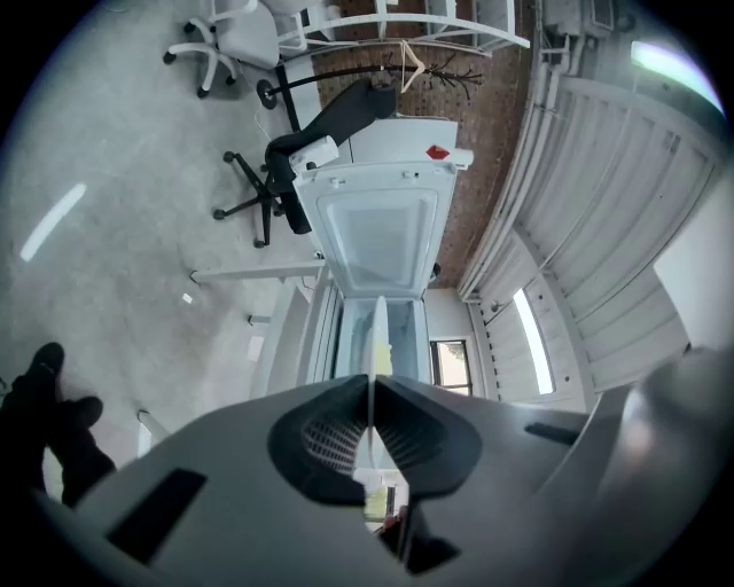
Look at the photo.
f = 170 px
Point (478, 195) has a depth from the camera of 182.4 centimeters.
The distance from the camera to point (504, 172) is 150.3 centimeters.
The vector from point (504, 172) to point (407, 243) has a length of 235.9 centimeters.
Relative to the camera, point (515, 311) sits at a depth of 204.5 centimeters.
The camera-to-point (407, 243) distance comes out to 32.0 centimeters.
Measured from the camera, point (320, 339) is 38.3 centimeters away.
